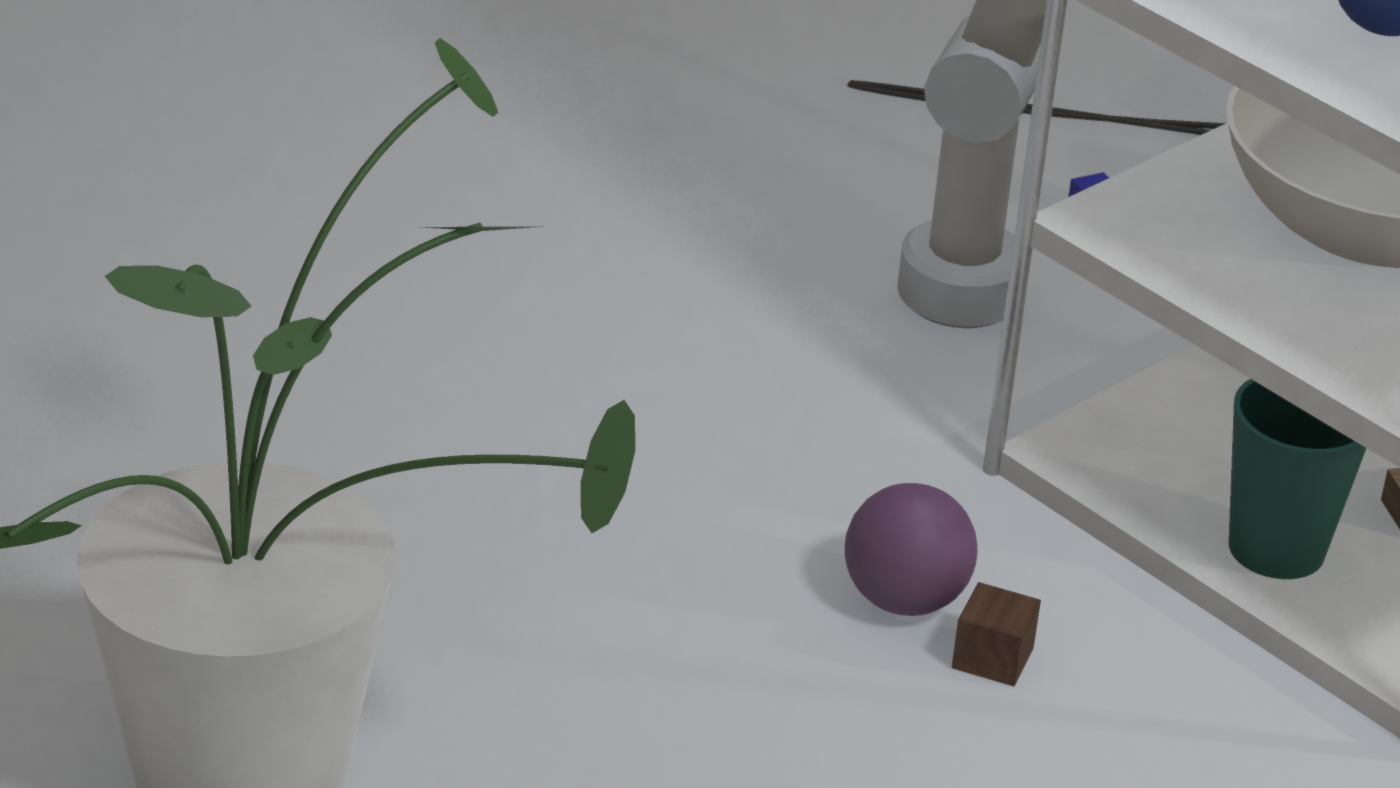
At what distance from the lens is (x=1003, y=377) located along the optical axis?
1797mm

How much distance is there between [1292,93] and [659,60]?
0.670 m

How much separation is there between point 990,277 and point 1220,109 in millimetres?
312

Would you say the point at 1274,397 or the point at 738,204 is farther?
the point at 738,204

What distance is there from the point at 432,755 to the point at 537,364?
0.330 metres

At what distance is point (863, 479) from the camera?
1.824 meters

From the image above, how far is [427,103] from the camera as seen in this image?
1.522 meters

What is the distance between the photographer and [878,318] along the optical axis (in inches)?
76.78

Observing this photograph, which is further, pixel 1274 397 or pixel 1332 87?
pixel 1274 397

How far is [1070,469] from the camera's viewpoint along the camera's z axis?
1.817 meters

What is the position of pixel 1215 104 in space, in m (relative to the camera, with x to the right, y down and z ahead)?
(0.326, -0.183, 2.173)

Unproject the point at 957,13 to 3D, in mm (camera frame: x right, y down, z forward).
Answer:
(169, -249, 2249)

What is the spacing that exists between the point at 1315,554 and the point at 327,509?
515 mm

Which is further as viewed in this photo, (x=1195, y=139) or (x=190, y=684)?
(x=1195, y=139)

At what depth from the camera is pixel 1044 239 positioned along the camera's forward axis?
1.741 m

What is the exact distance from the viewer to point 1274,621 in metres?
1.722

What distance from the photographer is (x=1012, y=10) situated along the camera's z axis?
1.838 m
